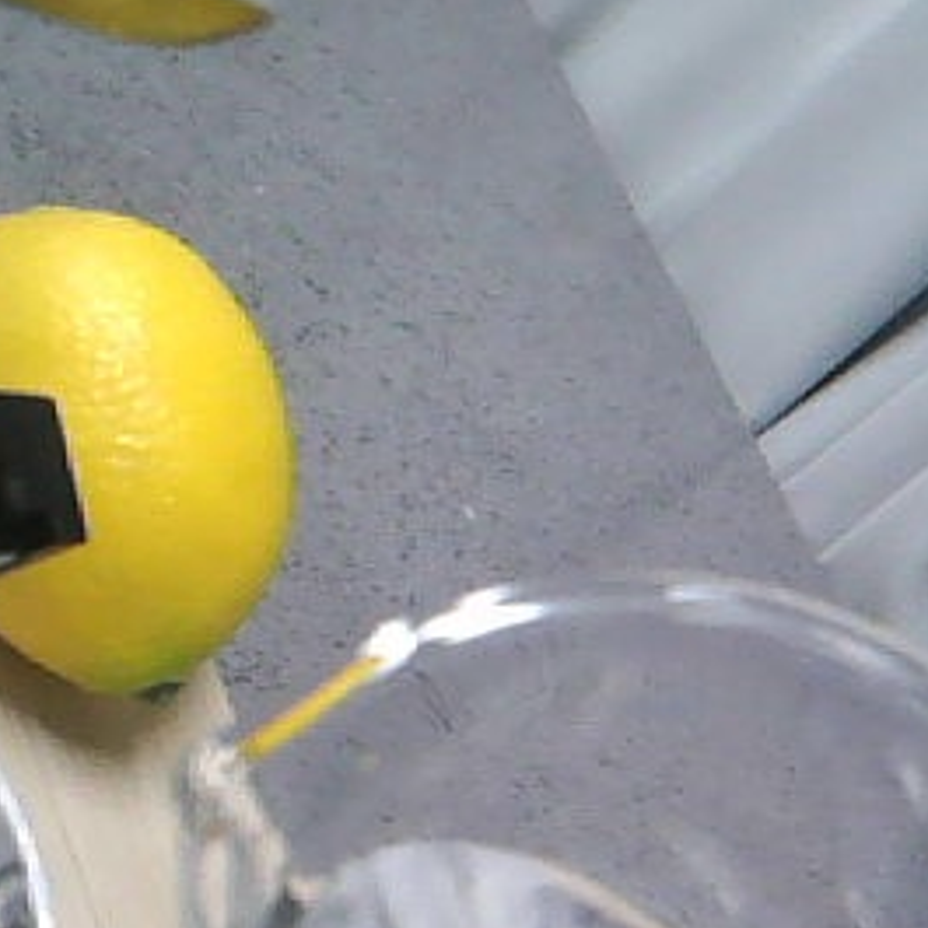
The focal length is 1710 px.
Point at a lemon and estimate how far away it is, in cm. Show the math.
Location: (92, 313)
Endpoints: (46, 207), (173, 681)
Apparent span = √((173 − 46)² + (681 − 207)²) = 491 px
True span ≈ 8.2 cm
Distance = focal length × true span / apparent span = 1710 × 8.2 / 491 = 28.6 cm
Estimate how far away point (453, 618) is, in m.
0.114
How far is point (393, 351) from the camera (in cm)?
49.6
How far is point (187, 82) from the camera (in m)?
0.491
